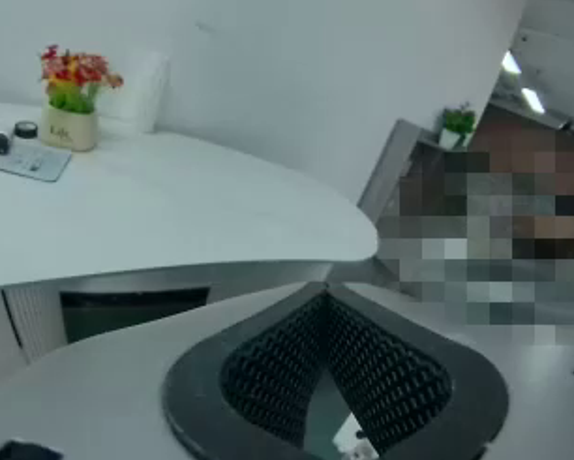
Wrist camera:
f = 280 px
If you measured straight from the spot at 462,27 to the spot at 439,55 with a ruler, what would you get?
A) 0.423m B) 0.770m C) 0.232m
C
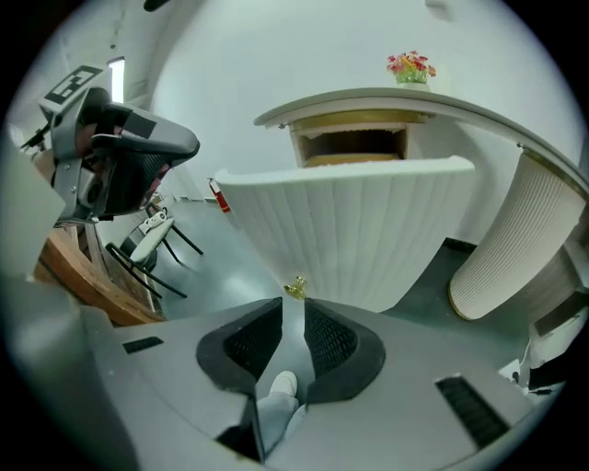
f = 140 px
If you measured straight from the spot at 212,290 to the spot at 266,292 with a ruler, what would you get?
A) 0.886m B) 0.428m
B
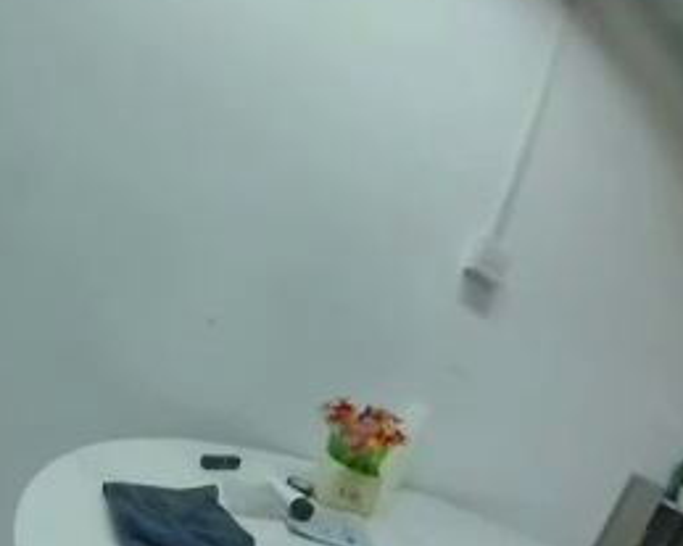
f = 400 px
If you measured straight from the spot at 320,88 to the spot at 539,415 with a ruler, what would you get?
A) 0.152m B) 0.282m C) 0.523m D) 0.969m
D
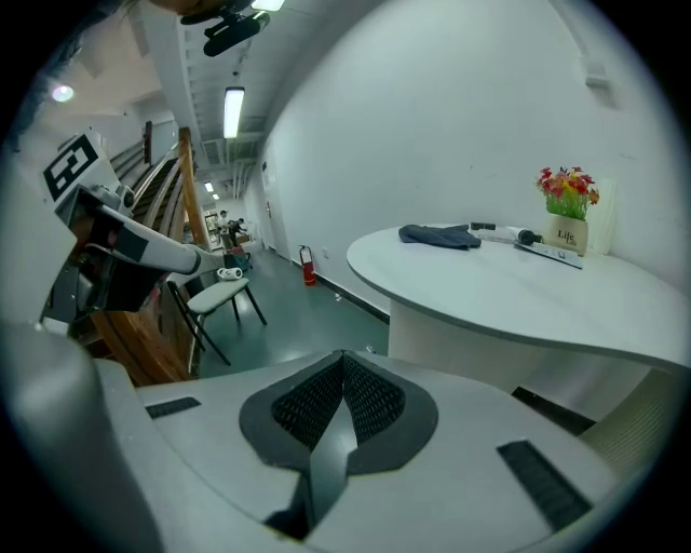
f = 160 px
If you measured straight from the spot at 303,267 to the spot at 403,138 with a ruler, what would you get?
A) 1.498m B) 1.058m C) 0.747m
A
